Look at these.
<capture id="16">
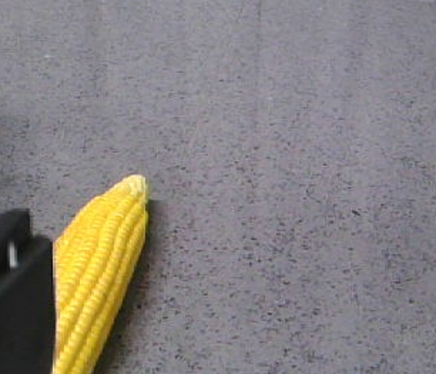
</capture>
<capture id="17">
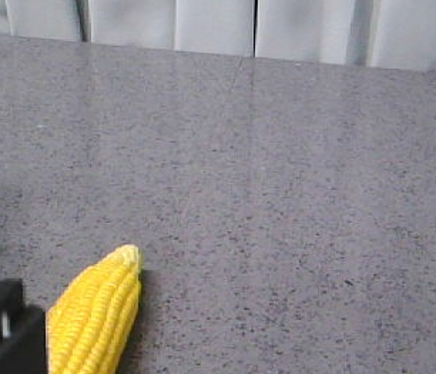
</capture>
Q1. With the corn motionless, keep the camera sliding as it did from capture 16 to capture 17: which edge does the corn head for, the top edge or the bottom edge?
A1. the bottom edge

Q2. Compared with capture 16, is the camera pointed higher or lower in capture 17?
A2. higher

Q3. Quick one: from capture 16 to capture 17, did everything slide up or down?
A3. down

